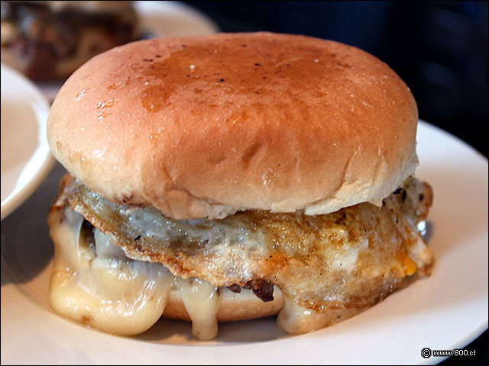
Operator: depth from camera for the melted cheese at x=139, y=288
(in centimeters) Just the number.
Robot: 28.4
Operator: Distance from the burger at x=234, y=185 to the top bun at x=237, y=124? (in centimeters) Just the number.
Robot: 1.8
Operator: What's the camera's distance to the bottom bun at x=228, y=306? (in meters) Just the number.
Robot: 0.283
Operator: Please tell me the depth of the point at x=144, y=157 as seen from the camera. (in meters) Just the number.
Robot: 0.257
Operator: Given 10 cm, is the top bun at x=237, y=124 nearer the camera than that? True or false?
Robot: false
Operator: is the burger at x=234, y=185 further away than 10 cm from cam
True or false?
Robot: true
